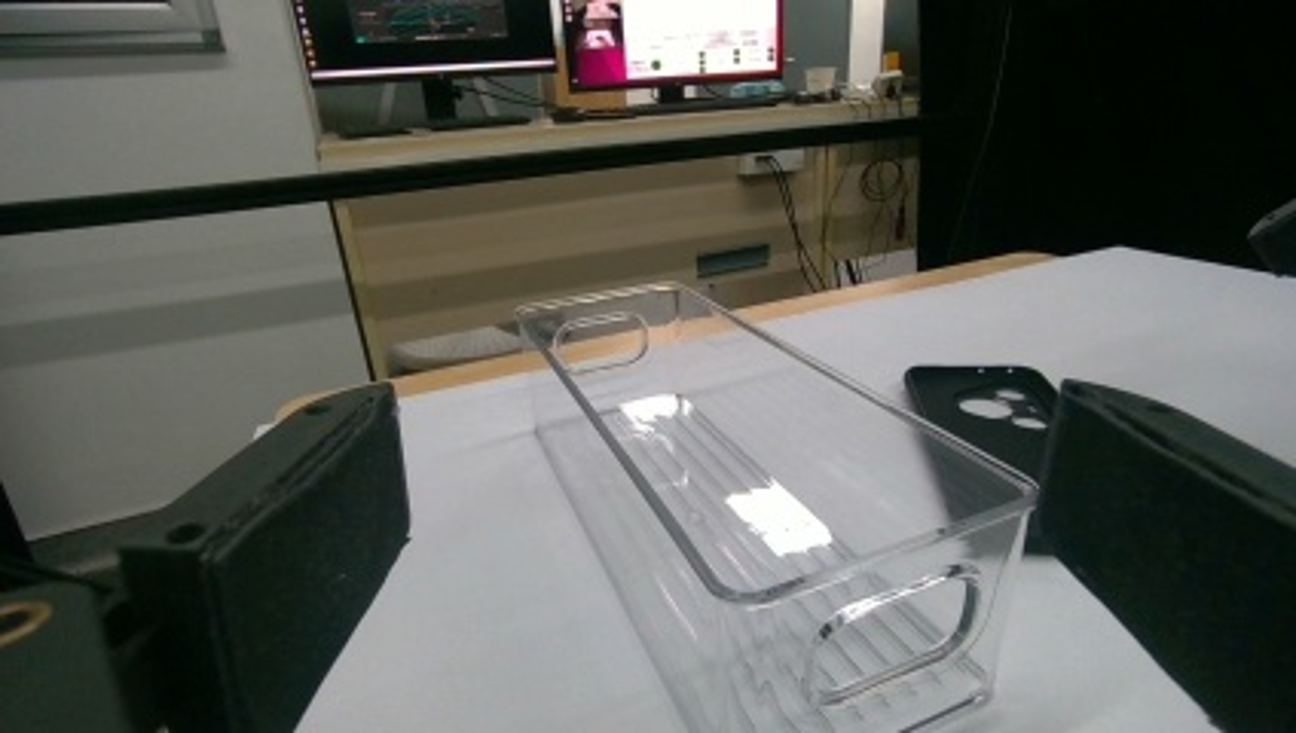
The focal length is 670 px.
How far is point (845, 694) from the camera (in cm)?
18.0
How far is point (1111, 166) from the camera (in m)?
1.400
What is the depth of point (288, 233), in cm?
128.0
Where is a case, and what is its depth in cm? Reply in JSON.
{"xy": [802, 526], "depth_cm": 28.7}
